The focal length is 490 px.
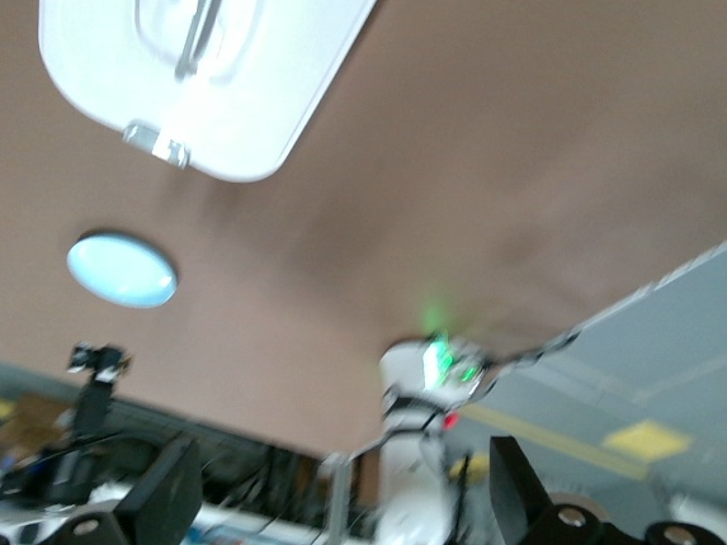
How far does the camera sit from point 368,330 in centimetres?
100.7

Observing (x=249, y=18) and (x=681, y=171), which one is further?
(x=681, y=171)

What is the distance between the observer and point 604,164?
2.153 feet

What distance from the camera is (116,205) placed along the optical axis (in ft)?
2.605

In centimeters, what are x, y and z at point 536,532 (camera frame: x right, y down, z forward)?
(3.5, 5.3, 9.9)

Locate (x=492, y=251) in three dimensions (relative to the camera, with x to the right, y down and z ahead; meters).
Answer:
(0.213, -0.035, 0.803)

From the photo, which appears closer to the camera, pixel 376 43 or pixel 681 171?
pixel 376 43

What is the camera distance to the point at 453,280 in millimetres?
867

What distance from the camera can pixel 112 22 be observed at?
0.415 meters

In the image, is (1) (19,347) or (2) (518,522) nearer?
(2) (518,522)

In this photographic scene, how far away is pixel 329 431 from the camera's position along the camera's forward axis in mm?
1411

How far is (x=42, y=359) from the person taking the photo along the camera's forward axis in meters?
1.215

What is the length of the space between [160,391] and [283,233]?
2.393ft

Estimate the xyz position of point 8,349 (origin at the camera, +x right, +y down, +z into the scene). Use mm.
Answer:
(-849, 183, 1188)

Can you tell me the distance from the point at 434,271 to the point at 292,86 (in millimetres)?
478

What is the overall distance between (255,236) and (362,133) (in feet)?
0.899

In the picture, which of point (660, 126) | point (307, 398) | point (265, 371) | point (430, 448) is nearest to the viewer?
point (660, 126)

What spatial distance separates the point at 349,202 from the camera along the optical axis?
0.748 meters

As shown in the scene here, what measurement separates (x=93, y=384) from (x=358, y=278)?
17.26 inches

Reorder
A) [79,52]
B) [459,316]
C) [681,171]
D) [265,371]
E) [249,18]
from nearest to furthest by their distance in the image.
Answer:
1. [249,18]
2. [79,52]
3. [681,171]
4. [459,316]
5. [265,371]

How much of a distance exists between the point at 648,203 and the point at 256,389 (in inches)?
37.81

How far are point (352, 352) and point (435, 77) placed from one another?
2.128 ft

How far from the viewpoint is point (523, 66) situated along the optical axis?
0.568 m
